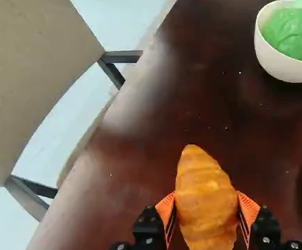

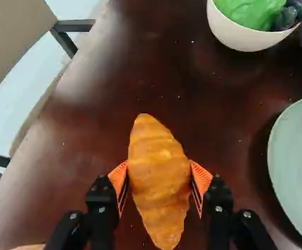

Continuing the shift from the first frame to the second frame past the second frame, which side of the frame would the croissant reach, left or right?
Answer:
Left.
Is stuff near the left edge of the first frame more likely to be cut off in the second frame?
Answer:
Yes.
